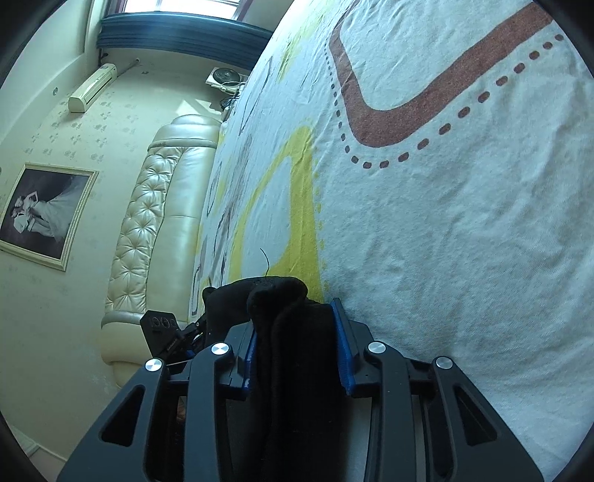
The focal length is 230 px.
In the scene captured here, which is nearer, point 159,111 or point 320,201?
point 320,201

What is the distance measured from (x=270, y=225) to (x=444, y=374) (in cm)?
19.5

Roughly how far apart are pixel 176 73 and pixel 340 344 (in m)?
3.350

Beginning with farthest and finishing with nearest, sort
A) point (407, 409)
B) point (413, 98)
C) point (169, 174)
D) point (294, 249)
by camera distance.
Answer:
point (169, 174)
point (294, 249)
point (413, 98)
point (407, 409)

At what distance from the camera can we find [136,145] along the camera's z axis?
1.526m

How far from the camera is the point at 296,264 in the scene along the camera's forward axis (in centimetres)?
16.3

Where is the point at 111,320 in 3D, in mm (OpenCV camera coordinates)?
(-1032, 396, 895)

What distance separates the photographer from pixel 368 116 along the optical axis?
0.113 meters

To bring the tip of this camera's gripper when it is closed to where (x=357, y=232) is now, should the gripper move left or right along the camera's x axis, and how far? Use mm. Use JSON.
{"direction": "right", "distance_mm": 28}

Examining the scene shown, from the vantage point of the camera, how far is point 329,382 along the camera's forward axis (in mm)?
92

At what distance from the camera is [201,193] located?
4.384ft

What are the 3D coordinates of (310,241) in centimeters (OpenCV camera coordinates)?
(0.8, -0.5, 15.0)

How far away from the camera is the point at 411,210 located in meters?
0.083

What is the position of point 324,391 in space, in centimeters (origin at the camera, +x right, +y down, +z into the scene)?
(1.2, 6.7, 9.1)

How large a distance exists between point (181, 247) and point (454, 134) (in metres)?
1.333

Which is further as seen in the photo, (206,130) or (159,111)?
(159,111)

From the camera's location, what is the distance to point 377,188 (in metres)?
0.102

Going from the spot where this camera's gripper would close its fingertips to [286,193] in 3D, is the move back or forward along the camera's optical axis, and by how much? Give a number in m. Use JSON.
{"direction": "forward", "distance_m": 0.070}

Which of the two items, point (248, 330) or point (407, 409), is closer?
point (407, 409)

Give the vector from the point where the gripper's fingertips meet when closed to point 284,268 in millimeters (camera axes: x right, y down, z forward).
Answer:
(-12, -21, 50)

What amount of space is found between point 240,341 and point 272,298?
0.024 meters

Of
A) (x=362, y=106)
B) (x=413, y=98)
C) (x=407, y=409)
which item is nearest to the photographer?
(x=407, y=409)

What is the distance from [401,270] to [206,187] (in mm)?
1490

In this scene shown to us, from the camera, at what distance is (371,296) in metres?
0.096

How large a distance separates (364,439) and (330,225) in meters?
0.119

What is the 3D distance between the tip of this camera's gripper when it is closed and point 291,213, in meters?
0.085

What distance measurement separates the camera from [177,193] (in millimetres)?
1294
